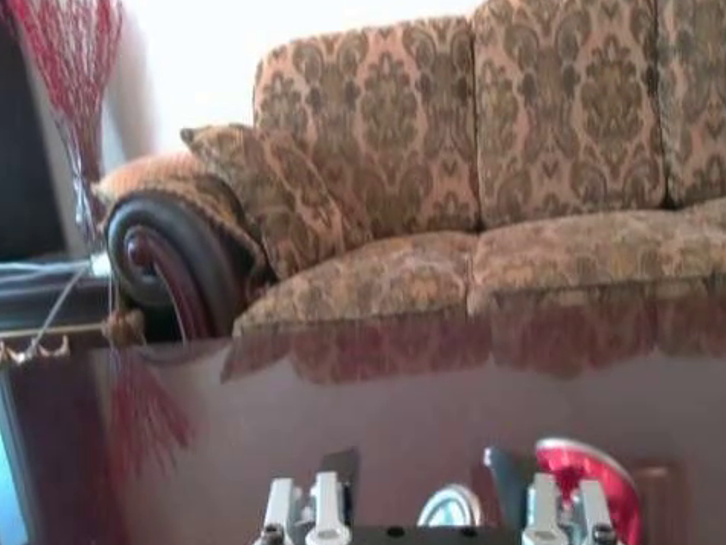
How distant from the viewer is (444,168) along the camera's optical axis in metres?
1.50

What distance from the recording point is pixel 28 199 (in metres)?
2.21

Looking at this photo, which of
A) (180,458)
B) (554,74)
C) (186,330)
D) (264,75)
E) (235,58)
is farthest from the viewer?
(235,58)

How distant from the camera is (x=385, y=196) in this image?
154.3cm

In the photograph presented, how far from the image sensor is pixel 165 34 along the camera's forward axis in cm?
207.1

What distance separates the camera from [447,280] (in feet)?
3.42

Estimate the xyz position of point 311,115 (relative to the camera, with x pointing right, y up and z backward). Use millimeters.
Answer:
(-159, 375, -1618)

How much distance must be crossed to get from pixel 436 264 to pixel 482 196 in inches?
17.42

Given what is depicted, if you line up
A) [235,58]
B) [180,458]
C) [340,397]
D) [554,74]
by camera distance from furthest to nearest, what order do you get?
[235,58] > [554,74] > [340,397] > [180,458]

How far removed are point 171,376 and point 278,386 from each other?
158 mm

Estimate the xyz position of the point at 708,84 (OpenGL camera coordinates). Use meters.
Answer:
(0.934, 0.381, -1.292)

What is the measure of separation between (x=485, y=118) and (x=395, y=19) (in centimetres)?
53.6

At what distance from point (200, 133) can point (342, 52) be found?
534 mm

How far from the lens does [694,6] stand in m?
1.32

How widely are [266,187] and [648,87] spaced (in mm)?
1075

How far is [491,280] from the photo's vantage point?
96.8 centimetres

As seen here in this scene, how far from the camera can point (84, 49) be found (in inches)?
81.58

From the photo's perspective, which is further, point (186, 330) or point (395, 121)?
point (395, 121)

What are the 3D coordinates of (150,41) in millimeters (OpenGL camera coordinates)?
(-856, 696, -2097)

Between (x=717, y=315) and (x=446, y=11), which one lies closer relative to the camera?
(x=717, y=315)

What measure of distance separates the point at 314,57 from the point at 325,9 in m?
0.33

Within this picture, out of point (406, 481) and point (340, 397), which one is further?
point (340, 397)

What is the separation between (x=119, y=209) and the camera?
1.18 m
